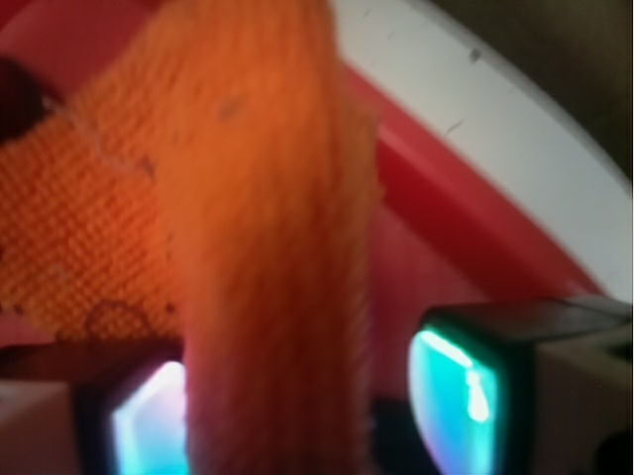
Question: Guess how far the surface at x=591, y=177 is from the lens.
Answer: 9.7 cm

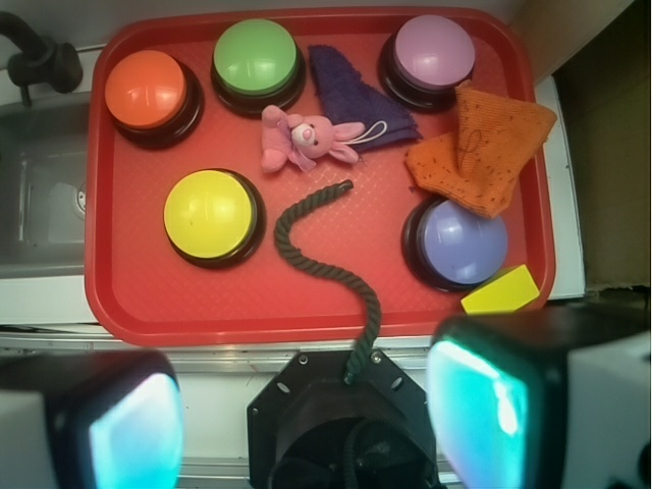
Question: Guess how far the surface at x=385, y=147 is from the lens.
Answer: 30.2 cm

